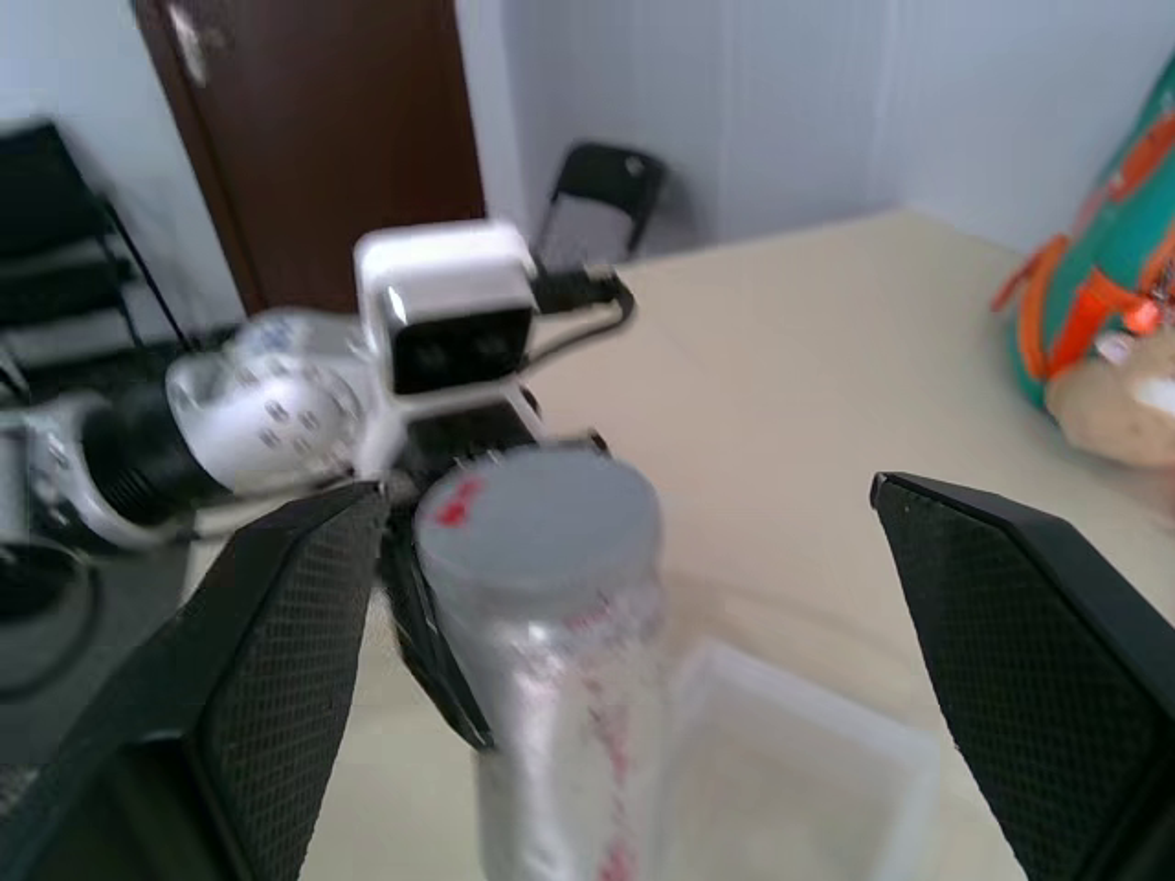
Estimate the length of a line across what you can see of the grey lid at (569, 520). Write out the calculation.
Actual span ≈ 5.3 cm
Edge pixels: (421, 558), (656, 499)
Span in the image = √((656 − 421)² + (558 − 499)²) = 242 px
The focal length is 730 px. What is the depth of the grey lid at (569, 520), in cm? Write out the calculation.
Distance = focal length × actual span ÷ span in the image = 730 × 5.3 ÷ 242 = 16.0 cm
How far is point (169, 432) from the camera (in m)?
0.282
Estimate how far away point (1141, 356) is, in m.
0.407
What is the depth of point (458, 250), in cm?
21.8
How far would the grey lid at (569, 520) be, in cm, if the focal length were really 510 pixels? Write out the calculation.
Distance = focal length × actual span ÷ span in the image = 510 × 5.3 ÷ 242 = 11.2 cm
